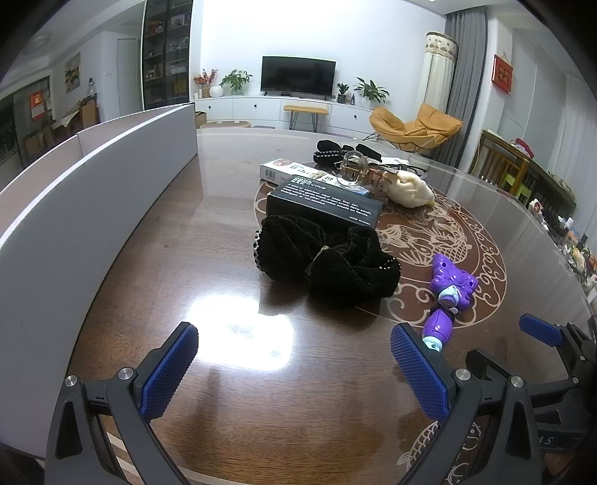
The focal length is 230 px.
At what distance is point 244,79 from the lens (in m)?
2.22

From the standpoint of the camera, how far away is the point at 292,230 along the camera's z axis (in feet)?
0.50

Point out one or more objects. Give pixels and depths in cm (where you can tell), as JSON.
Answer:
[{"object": "black box", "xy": [325, 203], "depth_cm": 20.0}, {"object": "white carton", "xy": [291, 170]}, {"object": "white divider board", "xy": [86, 198]}, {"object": "purple toy wand", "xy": [448, 295], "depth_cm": 15.4}, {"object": "black velvet hair tie", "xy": [325, 257]}]

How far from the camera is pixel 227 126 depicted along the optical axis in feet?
7.37

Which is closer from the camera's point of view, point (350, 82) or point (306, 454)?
point (306, 454)

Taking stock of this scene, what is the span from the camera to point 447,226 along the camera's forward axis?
0.875ft

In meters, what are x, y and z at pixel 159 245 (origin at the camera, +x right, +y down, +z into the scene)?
(-0.128, -0.013, 0.194)

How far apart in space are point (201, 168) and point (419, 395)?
371mm

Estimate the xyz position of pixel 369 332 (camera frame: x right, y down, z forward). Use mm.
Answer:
(55, 53, 150)

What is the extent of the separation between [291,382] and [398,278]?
0.10 meters

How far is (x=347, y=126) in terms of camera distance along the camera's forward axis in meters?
2.39

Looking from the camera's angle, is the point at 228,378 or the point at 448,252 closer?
the point at 228,378

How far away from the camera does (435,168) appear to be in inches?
18.41

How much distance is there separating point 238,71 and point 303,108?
1048 millimetres

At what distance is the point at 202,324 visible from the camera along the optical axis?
5.66 inches

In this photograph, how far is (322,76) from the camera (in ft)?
6.96

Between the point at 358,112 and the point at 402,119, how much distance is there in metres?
0.64

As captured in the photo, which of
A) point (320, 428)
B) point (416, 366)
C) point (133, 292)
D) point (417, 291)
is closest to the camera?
point (416, 366)
